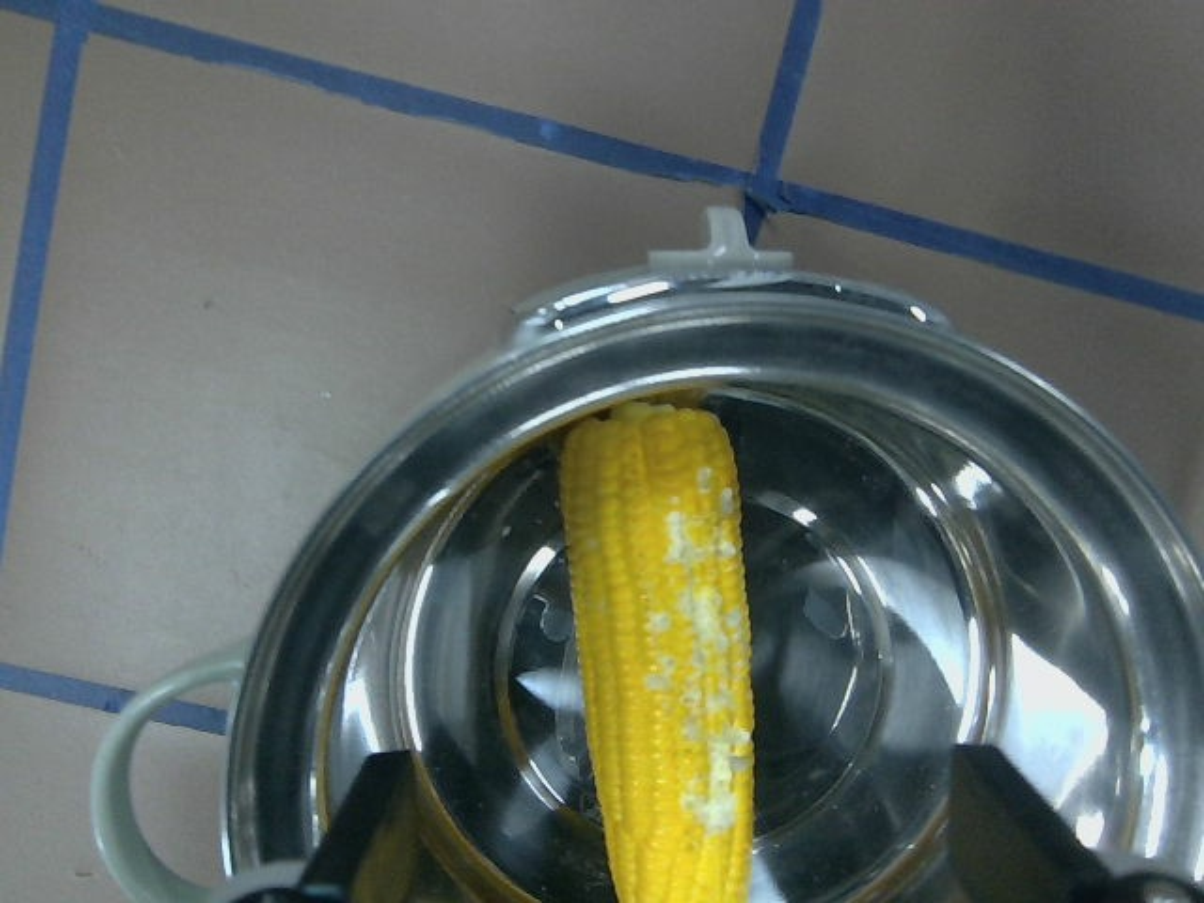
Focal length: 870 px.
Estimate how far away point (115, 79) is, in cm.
30.1
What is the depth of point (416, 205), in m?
0.31
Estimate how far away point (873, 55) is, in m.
0.31
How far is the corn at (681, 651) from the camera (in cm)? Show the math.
Real size ≈ 4.9 cm
Edge pixels: (579, 660), (750, 646)
Apparent size = √((750 − 579)² + (660 − 646)²) = 172 px
Depth = focal length × real size ÷ apparent size = 870 × 4.9 ÷ 172 = 24.8 cm
